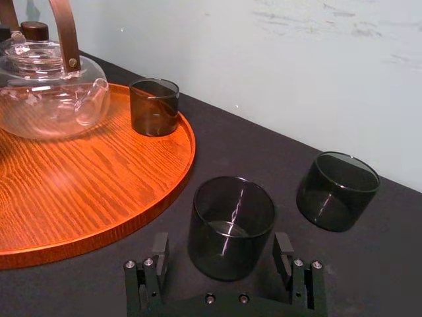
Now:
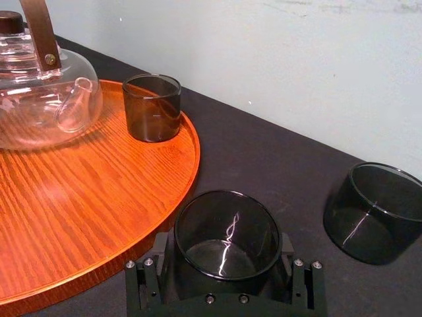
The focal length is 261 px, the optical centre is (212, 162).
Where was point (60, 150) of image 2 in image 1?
[74, 141]
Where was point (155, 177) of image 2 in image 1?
[157, 163]
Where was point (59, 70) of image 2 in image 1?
[77, 72]
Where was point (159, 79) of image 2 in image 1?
[161, 83]
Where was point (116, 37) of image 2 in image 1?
[116, 45]
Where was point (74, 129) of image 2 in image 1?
[87, 122]
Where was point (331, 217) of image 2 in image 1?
[302, 195]
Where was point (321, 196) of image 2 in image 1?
[295, 181]
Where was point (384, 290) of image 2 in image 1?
[340, 248]
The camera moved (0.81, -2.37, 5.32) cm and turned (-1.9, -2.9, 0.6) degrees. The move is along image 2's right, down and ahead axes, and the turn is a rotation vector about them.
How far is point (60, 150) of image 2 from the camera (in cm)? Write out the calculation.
Match in image 1: (74, 141)
Lens distortion: small
Without the rotation = (74, 141) rotated by (1.9, 2.9, -0.6) degrees = (90, 134)
Disparity in x = 90 - 60 = 30 px
Pixels from centre = 90 - 212 = -122 px
Depth = (focal length * move right - pixels from centre * move ahead) / disparity = (261 * 0.81 - (-122) * 5.32) / 30 = (211.41 - (-649.04)) / 30 = 860.45 / 30 = 28.7 cm
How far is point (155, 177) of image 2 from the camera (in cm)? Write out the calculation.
Match in image 1: (157, 163)
Lens distortion: small
Without the rotation = (157, 163) rotated by (1.9, 2.9, -0.6) degrees = (171, 155)
Disparity in y = 155 - 177 = -22 px
Pixels from centre = 155 - 162 = -7 px
Depth = (focal length * move down - pixels from centre * move ahead) / disparity = (261 * (-2.37) - (-7) * 5.32) / (-22) = (-618.57 - (-37.24)) / (-22) = -581.33 / (-22) = 26.4 cm
